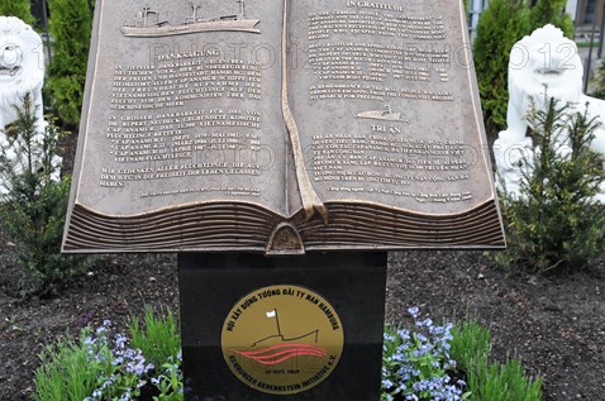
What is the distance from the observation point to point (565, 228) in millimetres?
4800

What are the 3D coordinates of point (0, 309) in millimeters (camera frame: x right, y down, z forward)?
(-1911, 690, 4467)

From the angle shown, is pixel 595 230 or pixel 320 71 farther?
pixel 595 230

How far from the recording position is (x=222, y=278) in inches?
115

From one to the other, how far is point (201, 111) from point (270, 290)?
776 millimetres

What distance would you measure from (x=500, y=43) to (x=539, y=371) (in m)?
5.35

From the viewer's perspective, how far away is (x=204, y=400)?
314 centimetres

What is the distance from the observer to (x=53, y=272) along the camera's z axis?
15.0 feet

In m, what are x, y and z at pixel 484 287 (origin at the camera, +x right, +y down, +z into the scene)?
(1.22, 0.59, 4.89)

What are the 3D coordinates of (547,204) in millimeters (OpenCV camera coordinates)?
(1600, 24, 4750)

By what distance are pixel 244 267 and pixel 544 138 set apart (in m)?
2.61

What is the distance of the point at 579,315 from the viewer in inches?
177

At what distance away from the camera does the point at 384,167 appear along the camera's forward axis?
2.71 m

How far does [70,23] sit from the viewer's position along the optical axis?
8421 mm

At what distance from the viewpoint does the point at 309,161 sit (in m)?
2.69

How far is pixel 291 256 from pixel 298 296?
0.75 feet

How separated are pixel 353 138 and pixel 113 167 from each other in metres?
0.93

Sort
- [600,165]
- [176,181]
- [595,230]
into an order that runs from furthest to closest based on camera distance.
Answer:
[600,165] > [595,230] > [176,181]

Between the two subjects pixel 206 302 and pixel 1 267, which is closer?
pixel 206 302

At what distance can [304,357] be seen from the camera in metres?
3.07

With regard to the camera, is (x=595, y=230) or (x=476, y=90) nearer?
(x=476, y=90)

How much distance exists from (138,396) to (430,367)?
57.7 inches

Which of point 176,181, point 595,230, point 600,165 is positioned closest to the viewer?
point 176,181
